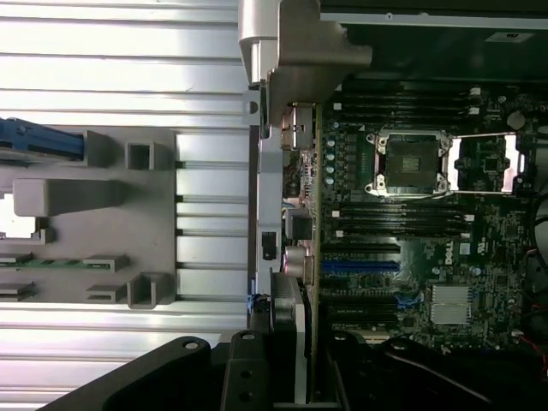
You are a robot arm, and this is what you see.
The estimated width of the square CPU chip is 2.2 inches.
In camera coordinates, the square CPU chip has a depth of 14.6 inches.
